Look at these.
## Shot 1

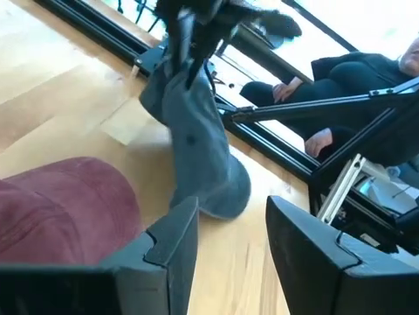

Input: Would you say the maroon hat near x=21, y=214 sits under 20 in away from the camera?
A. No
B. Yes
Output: B
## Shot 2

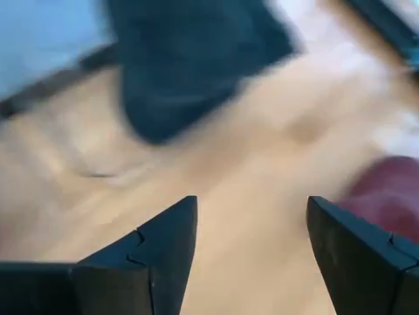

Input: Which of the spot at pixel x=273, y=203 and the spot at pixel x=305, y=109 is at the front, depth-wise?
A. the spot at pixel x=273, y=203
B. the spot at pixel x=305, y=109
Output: A
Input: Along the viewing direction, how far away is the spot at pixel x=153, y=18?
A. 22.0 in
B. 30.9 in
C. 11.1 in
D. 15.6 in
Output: C
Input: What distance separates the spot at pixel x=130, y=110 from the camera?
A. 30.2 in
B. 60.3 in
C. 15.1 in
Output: C
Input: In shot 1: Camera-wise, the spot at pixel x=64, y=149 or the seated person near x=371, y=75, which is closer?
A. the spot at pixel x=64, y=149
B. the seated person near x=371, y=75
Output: A
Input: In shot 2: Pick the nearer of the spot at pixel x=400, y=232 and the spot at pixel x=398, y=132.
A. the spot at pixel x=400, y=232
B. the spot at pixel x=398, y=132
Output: A
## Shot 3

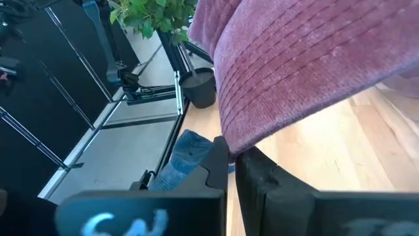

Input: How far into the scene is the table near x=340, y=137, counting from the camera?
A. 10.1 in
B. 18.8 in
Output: B
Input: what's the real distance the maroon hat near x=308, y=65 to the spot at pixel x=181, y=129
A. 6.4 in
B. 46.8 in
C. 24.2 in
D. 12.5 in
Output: C
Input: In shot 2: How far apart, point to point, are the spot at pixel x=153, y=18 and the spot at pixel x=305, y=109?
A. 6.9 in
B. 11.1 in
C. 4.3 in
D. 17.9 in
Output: B
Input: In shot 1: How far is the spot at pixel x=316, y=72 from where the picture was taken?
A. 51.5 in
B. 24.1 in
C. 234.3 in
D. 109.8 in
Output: A
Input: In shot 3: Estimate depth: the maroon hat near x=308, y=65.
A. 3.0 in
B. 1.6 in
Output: A
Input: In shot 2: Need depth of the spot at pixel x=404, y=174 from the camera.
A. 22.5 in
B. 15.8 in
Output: B
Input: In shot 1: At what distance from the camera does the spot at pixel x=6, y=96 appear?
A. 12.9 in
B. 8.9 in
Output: A
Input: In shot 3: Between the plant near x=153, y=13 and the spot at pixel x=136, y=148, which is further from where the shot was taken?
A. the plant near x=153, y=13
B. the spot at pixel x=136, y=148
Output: B
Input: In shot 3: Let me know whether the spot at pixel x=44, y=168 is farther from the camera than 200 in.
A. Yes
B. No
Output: B
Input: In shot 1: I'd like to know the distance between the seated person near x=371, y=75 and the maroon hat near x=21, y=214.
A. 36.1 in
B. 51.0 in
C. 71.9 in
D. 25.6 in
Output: B
